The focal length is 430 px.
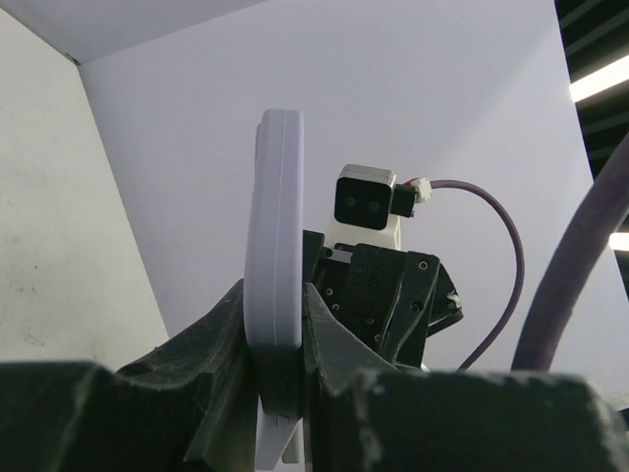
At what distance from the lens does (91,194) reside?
64.3 cm

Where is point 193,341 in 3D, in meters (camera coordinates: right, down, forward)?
(-0.026, 0.022, 0.088)

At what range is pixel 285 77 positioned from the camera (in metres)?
0.830

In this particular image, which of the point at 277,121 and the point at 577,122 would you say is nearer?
the point at 277,121

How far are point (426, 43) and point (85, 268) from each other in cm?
73.3

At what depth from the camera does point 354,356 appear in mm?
82

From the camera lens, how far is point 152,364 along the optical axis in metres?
0.075

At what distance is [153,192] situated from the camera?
0.813 m

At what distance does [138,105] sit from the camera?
815 mm

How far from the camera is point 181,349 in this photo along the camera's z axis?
8.4 centimetres

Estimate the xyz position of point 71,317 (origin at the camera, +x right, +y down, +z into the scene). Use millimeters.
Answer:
(-287, 96, 484)

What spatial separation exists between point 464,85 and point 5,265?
2.672ft

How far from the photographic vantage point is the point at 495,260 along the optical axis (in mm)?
866

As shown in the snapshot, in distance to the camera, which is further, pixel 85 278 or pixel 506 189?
pixel 506 189

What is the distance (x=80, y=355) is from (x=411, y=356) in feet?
1.278

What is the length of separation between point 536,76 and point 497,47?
9.5 cm

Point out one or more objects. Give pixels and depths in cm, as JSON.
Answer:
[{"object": "lilac phone case", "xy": [274, 226], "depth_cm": 9.6}]

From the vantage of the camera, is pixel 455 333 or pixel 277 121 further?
pixel 455 333
